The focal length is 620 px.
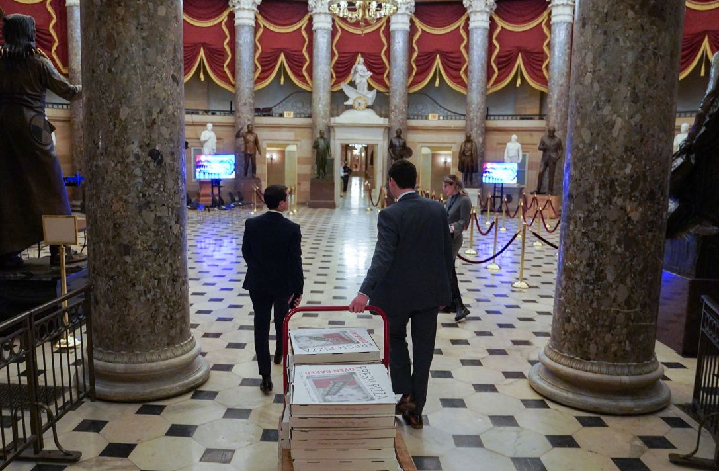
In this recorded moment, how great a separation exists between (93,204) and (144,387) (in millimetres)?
1343

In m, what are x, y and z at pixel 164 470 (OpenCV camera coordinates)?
(-1.09, 1.31, 3.39)

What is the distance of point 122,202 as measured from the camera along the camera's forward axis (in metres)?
4.20

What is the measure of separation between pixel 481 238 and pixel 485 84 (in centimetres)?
862

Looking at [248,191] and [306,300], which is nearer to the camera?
[306,300]

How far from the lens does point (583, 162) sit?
429cm

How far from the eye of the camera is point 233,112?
2365 centimetres

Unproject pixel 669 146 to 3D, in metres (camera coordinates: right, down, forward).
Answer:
(2.09, -0.60, 4.25)

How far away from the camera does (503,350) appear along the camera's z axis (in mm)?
5726

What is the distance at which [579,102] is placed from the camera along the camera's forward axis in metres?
4.32

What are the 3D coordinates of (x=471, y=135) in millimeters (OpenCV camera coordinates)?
(3633, -3257, 20273)

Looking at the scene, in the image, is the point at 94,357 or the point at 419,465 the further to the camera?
the point at 94,357

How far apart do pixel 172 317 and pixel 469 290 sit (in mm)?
4795

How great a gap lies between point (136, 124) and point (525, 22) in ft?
61.6

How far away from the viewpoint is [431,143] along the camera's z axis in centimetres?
2210

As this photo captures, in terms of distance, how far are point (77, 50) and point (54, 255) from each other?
14090 millimetres

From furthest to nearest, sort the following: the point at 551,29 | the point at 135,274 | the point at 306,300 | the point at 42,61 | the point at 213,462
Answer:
the point at 551,29 → the point at 306,300 → the point at 42,61 → the point at 135,274 → the point at 213,462

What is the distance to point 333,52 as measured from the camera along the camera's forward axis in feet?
70.2

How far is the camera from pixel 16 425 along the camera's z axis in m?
3.11

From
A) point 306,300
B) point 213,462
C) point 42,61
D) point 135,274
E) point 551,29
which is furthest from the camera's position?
point 551,29

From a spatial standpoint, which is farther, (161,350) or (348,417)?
(161,350)

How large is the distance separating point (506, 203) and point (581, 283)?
13819mm

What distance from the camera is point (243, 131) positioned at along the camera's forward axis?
2041 cm
